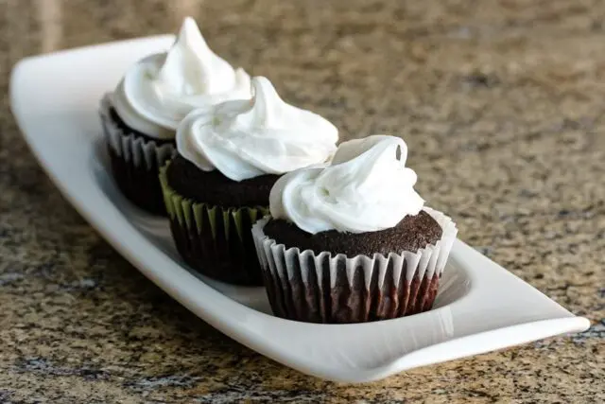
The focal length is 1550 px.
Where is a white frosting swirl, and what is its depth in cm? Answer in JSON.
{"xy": [256, 135], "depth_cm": 57.0}
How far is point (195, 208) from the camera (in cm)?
57.8
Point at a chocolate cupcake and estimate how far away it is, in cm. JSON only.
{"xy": [235, 177], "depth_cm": 57.1}
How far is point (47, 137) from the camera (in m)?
0.672
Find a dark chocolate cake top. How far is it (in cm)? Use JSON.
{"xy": [360, 241], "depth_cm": 52.5}
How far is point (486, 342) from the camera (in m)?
0.498
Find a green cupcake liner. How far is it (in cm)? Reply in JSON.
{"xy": [214, 236], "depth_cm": 58.0}
